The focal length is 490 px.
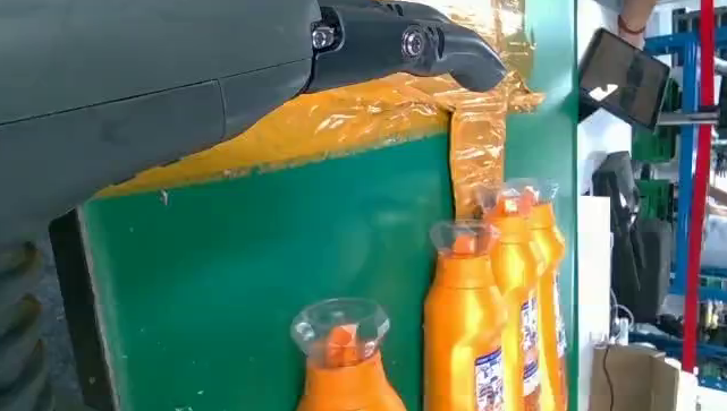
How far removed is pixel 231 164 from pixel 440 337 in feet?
0.83

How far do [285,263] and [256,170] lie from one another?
68 millimetres

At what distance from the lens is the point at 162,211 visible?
26.6 cm

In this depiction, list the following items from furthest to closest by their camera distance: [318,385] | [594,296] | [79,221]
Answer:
1. [594,296]
2. [318,385]
3. [79,221]

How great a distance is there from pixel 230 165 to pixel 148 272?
7.9 cm

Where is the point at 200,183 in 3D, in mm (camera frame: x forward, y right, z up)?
(284, -95, 12)

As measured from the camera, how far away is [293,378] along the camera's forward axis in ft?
1.14

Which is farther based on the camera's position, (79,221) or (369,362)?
(369,362)

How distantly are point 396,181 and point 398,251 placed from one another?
64 mm

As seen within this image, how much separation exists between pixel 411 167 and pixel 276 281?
0.595 feet

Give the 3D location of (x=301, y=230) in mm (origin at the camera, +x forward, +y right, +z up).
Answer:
(348, -44, -18)

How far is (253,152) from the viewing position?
0.31 meters

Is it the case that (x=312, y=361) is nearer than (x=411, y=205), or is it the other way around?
(x=312, y=361)

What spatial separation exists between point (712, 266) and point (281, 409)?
2.56 meters

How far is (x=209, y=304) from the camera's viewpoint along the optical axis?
292mm

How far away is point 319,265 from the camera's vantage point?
1.194ft

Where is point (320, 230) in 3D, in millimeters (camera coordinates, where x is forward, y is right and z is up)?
(364, -32, -19)

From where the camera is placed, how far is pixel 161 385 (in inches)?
10.61

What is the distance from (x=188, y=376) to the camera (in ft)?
0.93

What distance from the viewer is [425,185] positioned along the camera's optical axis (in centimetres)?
47.3

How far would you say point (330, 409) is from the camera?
0.32 m

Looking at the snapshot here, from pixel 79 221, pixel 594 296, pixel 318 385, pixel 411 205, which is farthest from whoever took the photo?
pixel 594 296
